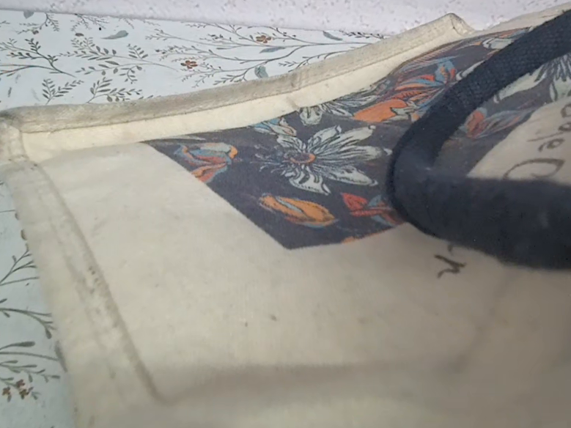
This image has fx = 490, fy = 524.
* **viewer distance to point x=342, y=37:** 52.9 cm
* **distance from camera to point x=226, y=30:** 50.6 cm
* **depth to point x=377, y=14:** 55.9 cm
